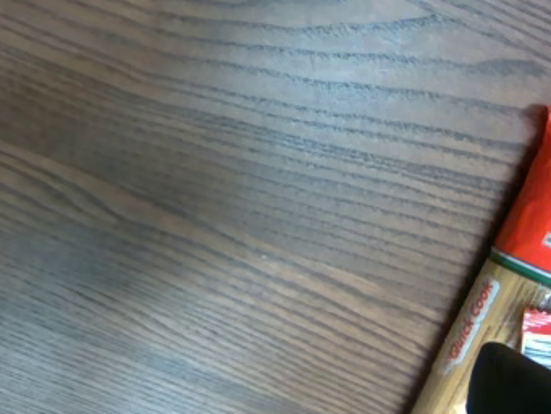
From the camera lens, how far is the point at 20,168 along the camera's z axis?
0.220 metres

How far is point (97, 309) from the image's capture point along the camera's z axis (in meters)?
0.243

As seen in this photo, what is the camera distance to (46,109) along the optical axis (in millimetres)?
216

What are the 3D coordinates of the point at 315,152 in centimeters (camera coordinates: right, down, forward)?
(1.7, -2.4, 24.1)

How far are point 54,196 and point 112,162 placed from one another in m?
0.031

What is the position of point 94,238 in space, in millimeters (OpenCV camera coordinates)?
(-84, 15, 234)

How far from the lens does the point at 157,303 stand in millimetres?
247

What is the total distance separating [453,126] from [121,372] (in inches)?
7.62

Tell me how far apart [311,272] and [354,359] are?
0.052 meters

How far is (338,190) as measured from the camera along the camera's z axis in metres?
0.247

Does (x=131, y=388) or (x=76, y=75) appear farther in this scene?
(x=131, y=388)

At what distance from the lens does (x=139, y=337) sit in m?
0.250

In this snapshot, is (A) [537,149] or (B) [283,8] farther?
(A) [537,149]

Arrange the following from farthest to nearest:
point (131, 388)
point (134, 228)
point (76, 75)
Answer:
1. point (131, 388)
2. point (134, 228)
3. point (76, 75)

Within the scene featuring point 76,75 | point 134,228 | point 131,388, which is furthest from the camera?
point 131,388

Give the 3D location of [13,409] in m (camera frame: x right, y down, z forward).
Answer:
(-0.132, 0.103, 0.250)

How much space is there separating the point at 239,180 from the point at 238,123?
0.026m

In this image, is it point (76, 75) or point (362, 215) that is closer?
point (76, 75)

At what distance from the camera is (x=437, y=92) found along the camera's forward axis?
24.3 cm

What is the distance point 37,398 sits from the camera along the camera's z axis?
0.250 meters

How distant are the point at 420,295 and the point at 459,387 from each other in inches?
6.91

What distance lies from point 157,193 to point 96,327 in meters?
0.073

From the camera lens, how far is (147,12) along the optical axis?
0.213 m
